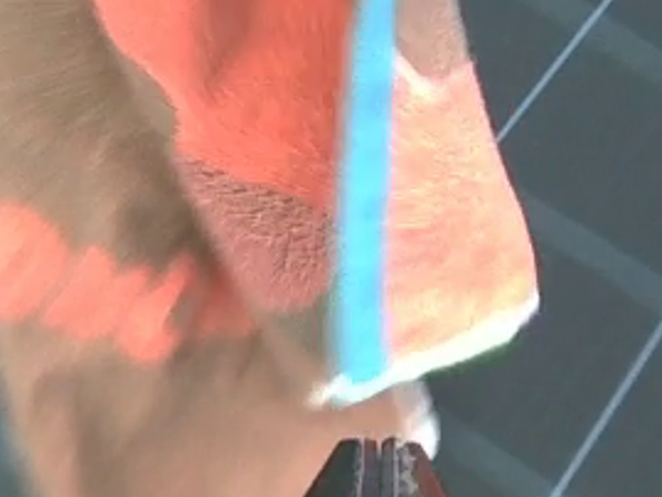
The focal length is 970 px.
Find the distance between the spot at (23, 471) and the camera.
a: 61.2 centimetres
b: 22.9 centimetres
c: 14.0 centimetres
d: 37.5 centimetres
-> d: 37.5 centimetres
How far do you reckon the spot at (151, 419) is from the spot at (547, 495)?
a: 9.6 centimetres
b: 3.5 centimetres
c: 15.8 centimetres
d: 5.8 centimetres
-> c: 15.8 centimetres
Depth reading at the spot at (527, 362)?
a: 66.4 centimetres
b: 40.0 centimetres
-> b: 40.0 centimetres
Find the depth of the spot at (547, 495).
a: 121.8 centimetres
b: 67.6 centimetres
c: 37.5 centimetres
-> c: 37.5 centimetres
Please tell me whether the spot at (609, 456) or the spot at (505, 92) is farther from the camera.
a: the spot at (609, 456)
b: the spot at (505, 92)
-> b: the spot at (505, 92)
The spot at (618, 52) or the spot at (151, 419): which one is farther away from the camera?
a: the spot at (151, 419)
b: the spot at (618, 52)
-> b: the spot at (618, 52)
